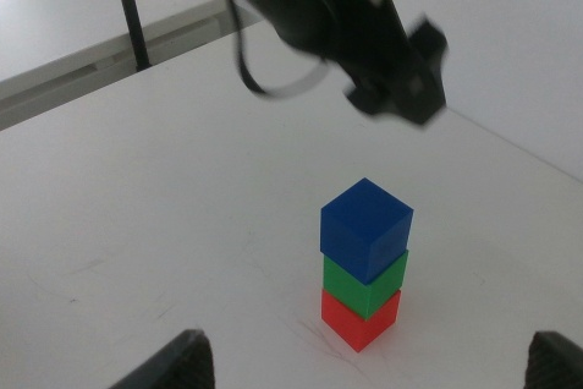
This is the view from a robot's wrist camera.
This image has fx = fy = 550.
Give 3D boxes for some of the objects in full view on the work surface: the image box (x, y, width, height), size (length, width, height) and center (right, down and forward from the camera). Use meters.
red cube: [321, 290, 80, 62], [0.067, 0.036, 0.047], [0.060, 0.116, 0.487] m

